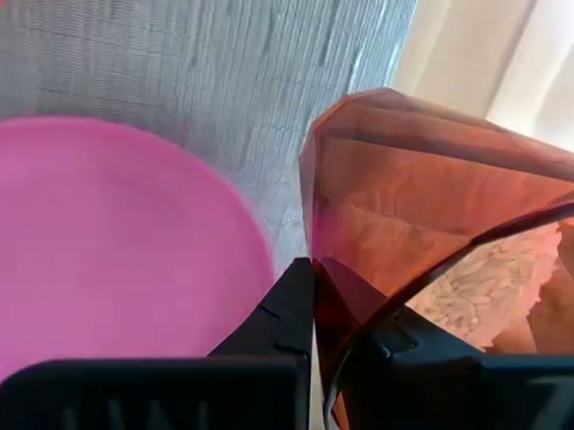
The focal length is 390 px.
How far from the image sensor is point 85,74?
0.579 ft

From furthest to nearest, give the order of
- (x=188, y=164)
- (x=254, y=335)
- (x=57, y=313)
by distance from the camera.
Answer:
(x=57, y=313)
(x=188, y=164)
(x=254, y=335)

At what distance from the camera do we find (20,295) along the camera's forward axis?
0.205 m

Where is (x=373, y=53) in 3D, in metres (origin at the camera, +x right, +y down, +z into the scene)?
(0.046, -0.085, 0.203)

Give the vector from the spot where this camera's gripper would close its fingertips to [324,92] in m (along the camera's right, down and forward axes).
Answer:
(0.008, -0.084, 0.097)

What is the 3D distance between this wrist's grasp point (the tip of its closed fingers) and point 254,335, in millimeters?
48

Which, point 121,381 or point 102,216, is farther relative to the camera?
point 102,216

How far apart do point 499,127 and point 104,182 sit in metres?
0.229

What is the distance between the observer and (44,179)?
0.603 feet

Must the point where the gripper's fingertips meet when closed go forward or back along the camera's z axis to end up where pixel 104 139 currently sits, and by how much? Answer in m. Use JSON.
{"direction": "forward", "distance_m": 0.062}

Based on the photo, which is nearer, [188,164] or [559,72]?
[188,164]

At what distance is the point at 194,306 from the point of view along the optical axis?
0.763 feet

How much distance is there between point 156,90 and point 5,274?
0.403 ft

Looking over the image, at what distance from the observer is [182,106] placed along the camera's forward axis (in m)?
0.192

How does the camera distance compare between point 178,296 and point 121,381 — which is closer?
point 121,381

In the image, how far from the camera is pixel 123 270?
0.213m

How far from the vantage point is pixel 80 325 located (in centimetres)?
22.1

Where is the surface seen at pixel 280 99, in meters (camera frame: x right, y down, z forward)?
(-0.003, -0.060, 0.202)

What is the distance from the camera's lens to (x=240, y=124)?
20.2cm

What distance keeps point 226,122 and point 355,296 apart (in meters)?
0.144

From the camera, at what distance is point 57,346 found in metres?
0.223

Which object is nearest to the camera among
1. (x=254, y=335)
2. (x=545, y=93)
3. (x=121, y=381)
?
(x=121, y=381)

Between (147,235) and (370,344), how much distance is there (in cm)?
16.8

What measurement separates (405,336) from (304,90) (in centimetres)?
16.4

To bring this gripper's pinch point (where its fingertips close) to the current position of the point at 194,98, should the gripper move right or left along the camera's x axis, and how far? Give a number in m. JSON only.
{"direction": "left", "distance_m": 0.057}

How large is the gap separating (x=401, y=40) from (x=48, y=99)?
0.177 metres

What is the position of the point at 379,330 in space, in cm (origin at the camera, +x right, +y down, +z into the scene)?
(1.6, 2.0, 6.7)
